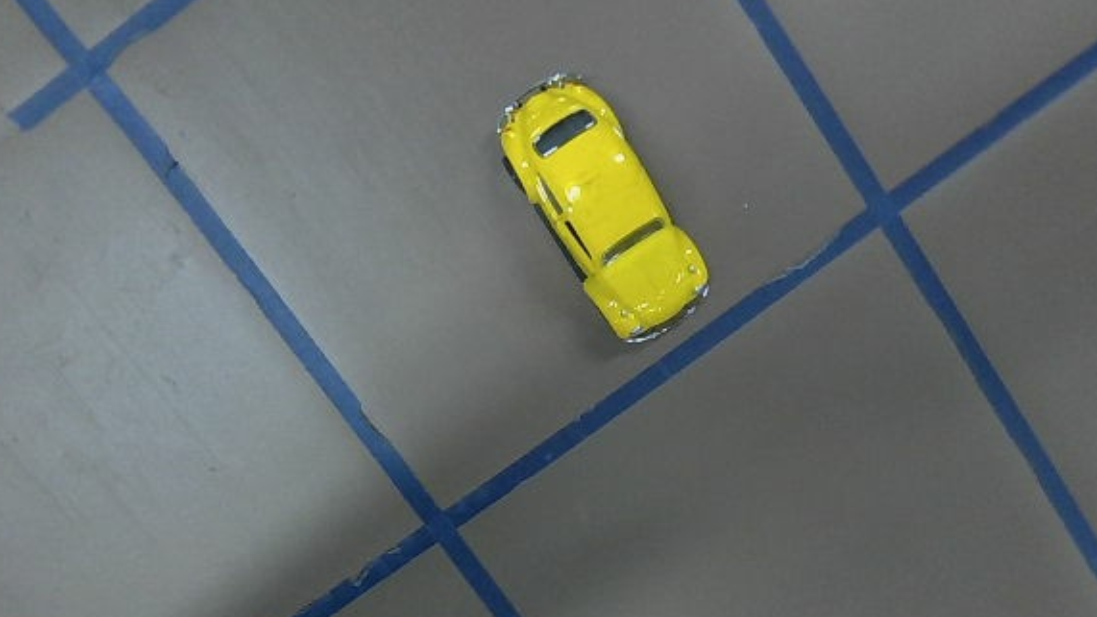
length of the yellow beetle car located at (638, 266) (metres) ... 0.114
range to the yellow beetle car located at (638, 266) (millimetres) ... 362
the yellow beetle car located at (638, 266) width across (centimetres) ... 4.4
